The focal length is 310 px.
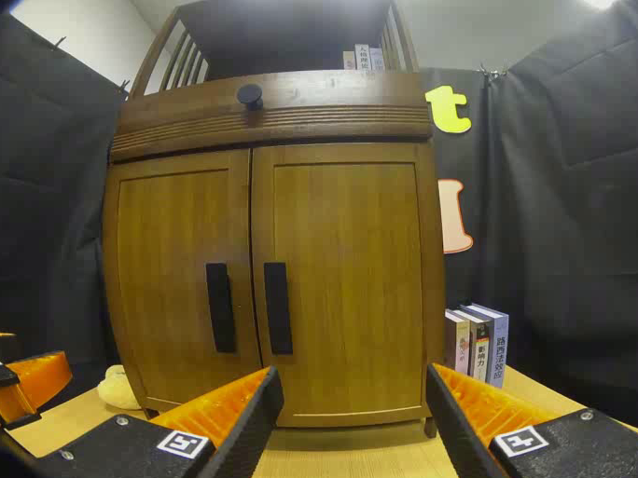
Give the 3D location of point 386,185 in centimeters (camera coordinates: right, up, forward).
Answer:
(7.4, 6.7, 32.4)

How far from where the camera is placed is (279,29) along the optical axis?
0.67 metres

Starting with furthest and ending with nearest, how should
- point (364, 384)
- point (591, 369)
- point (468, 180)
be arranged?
point (468, 180) → point (591, 369) → point (364, 384)

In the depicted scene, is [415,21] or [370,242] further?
[415,21]

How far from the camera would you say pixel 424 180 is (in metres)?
0.32

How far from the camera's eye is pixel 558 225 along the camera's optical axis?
2.791 ft

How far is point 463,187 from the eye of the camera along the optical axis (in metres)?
1.28

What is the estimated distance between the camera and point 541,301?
87.6cm

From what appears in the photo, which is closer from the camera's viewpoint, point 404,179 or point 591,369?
point 404,179

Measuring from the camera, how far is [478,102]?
126.2cm

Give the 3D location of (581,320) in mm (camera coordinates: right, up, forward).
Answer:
(867, -322, 692)

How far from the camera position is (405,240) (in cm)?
32.1

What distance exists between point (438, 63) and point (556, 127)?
876 mm

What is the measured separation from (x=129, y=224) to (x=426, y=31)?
201.6cm

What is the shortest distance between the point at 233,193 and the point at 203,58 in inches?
28.94

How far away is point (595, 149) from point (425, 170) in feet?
3.15

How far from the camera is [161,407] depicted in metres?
0.32

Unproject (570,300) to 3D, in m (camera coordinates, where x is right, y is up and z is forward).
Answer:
(0.856, -0.248, 0.755)

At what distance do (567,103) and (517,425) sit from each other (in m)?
1.35

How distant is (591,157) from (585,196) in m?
0.17

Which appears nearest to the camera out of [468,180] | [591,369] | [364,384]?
[364,384]

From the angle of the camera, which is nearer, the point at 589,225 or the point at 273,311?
the point at 273,311

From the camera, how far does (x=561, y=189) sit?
33.57 inches
